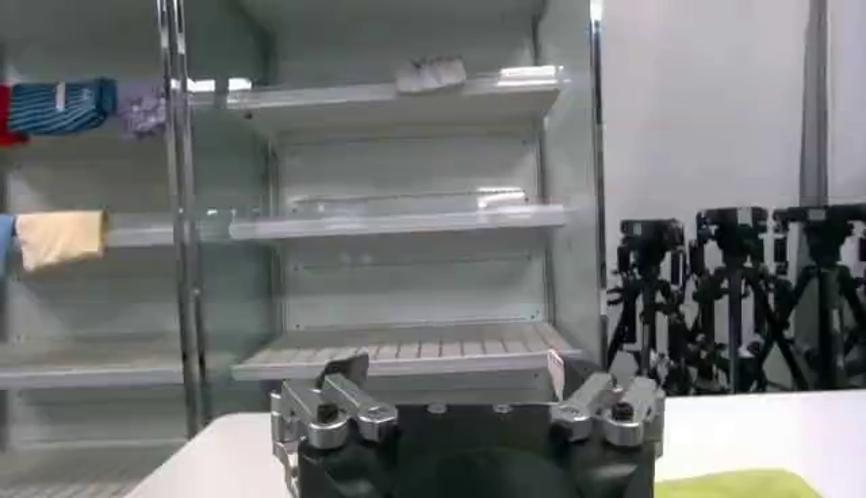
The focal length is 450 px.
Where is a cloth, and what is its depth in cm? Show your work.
Location: (61, 237)
Edge pixels: (57, 213), (68, 260)
Size in pixels = √((68 − 57)² + (260 − 213)²) = 48 px
Physical size ≈ 12.9 cm
Depth = focal length × physical size ÷ size in pixels = 450 × 12.9 ÷ 48 = 120.9 cm
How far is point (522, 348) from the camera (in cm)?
119.6
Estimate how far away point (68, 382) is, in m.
1.11
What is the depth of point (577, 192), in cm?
115.6
